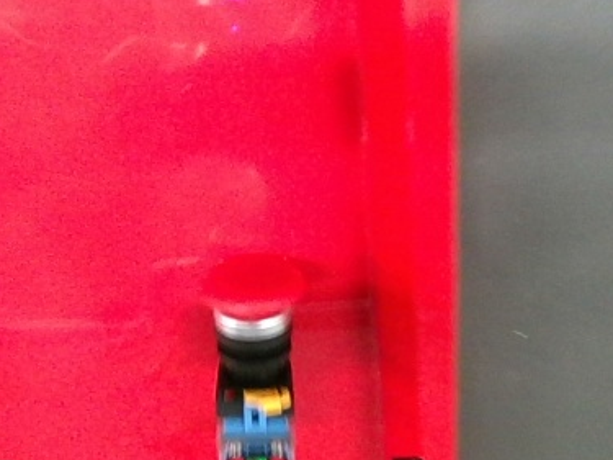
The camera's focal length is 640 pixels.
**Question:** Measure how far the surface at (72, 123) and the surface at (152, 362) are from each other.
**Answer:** 10.3 centimetres

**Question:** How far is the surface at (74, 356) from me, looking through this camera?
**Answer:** 25.4 centimetres

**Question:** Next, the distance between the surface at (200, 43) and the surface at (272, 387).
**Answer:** 12.3 centimetres

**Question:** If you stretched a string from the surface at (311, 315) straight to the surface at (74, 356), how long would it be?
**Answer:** 10.0 centimetres

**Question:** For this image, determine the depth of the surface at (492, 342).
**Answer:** 27.0 centimetres

